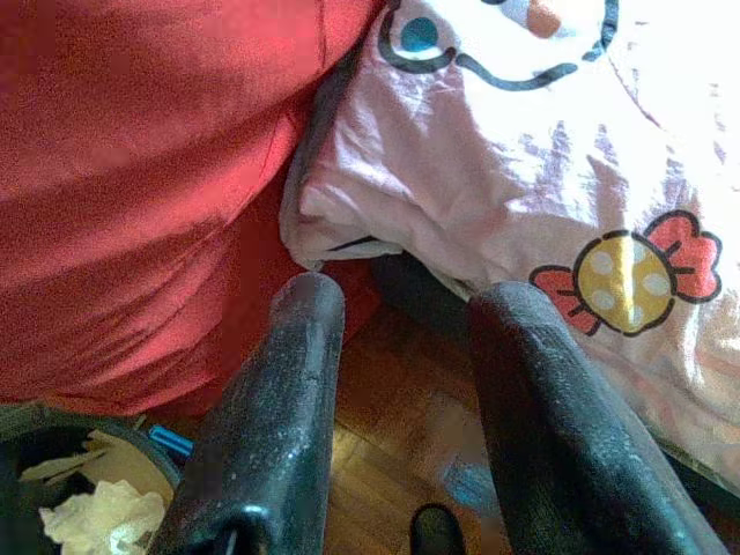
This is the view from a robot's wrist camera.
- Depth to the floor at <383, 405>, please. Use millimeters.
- Somewhere near 700 millimeters.
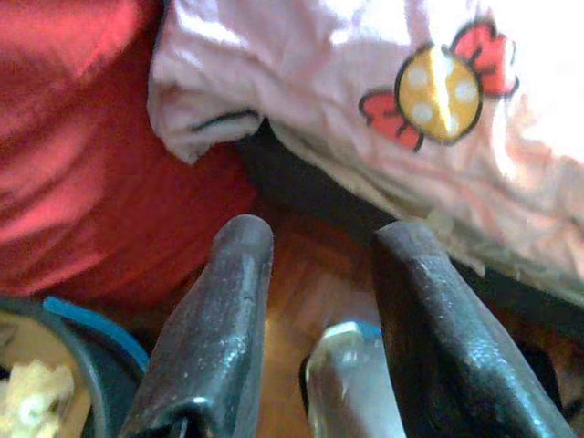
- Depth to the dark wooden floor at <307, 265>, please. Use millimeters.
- Somewhere near 661 millimeters.
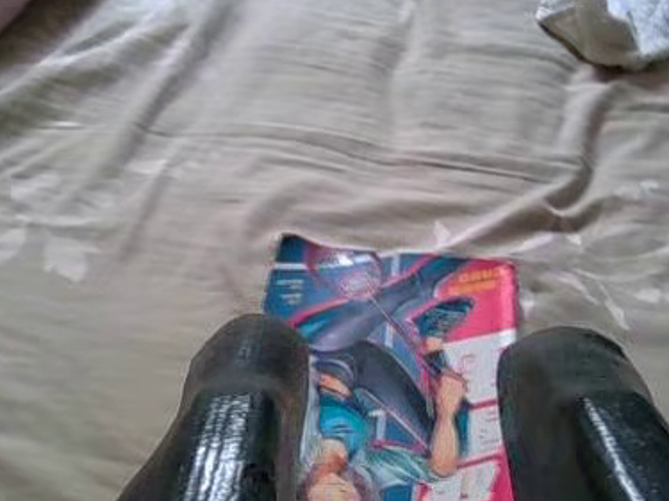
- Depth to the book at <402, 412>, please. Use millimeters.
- Somewhere near 374 millimeters.
